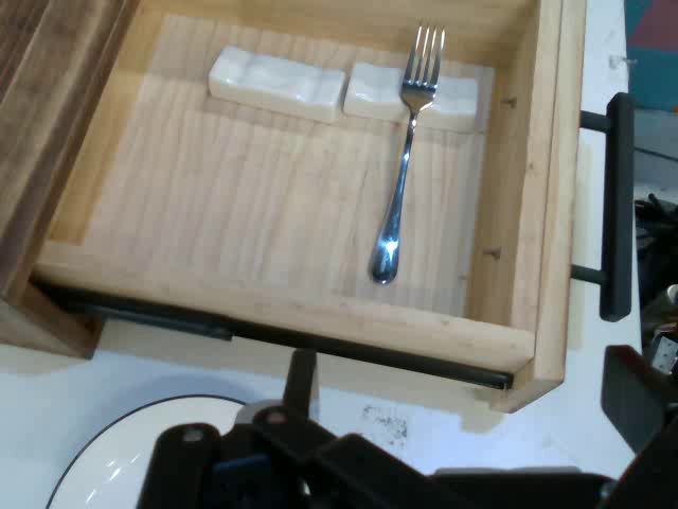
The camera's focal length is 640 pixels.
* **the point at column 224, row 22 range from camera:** 55.8 cm
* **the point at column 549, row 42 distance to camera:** 43.6 cm
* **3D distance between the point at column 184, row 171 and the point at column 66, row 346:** 15.6 cm
